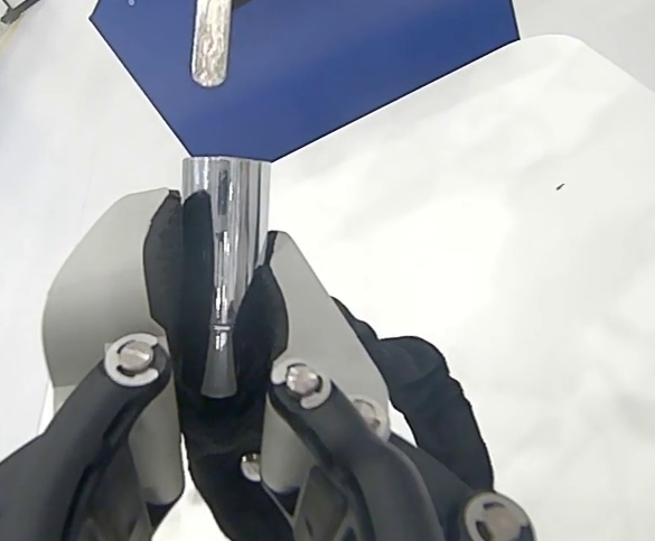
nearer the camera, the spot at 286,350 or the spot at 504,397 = the spot at 286,350
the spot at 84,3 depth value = 4212 millimeters
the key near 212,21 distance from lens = 109 millimeters
